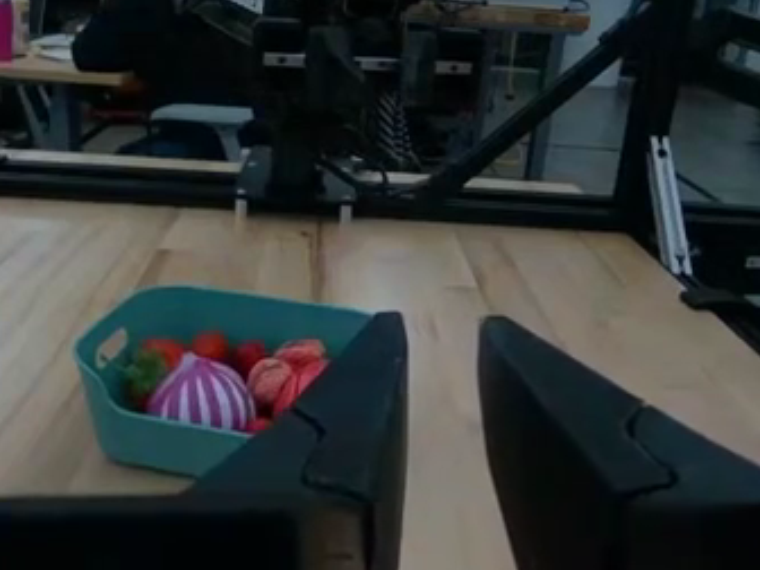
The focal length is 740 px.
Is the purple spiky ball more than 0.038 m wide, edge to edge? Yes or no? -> yes
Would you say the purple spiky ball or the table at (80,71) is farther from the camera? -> table
